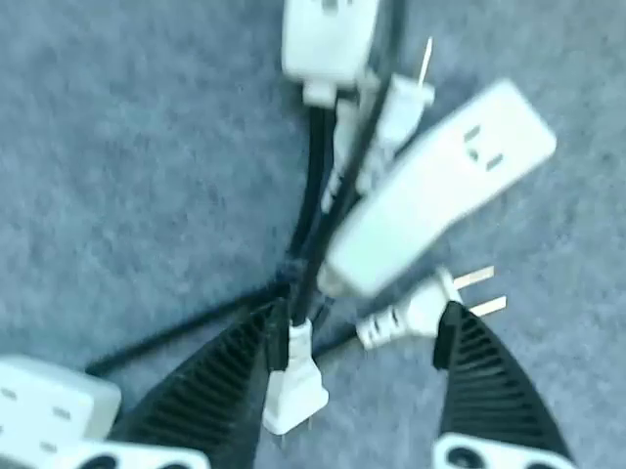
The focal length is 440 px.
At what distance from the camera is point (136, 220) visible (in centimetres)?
16.6

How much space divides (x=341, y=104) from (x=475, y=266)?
76 mm

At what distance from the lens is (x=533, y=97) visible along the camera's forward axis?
158mm

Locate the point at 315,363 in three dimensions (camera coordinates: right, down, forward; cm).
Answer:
(-0.3, 4.8, 16.5)

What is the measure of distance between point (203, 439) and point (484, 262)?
117 mm

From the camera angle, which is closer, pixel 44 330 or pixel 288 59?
pixel 288 59

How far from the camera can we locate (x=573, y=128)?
158mm

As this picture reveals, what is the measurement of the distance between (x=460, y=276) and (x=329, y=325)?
52 mm

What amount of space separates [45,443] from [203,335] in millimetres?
62

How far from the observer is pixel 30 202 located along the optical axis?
6.59 inches

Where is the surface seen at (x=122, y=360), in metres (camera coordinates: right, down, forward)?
(-0.076, 0.047, 0.167)

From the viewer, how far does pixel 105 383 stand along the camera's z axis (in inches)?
6.61

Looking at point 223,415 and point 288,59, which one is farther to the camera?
point 288,59

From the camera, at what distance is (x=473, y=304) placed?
16.2cm

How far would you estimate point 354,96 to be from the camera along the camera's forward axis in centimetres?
15.1

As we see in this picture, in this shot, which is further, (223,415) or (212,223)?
(212,223)

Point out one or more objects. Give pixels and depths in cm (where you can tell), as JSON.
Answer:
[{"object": "cords", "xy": [313, 195]}, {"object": "long socket", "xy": [435, 187], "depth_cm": 11.5}]

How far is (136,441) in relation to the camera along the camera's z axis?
3.04 inches
